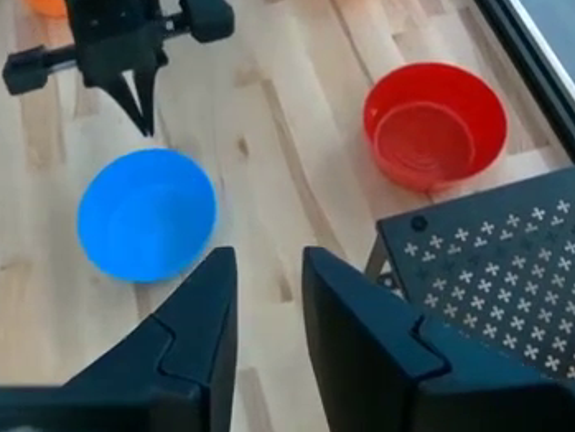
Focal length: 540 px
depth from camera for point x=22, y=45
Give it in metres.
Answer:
0.574 m
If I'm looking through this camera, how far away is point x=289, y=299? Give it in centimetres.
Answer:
46.6 cm
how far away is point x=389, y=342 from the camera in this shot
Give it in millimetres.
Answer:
71 mm
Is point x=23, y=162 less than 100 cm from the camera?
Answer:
yes
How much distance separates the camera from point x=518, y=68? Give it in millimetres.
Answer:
539 mm
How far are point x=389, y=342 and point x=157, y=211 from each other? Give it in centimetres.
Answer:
43.2 cm
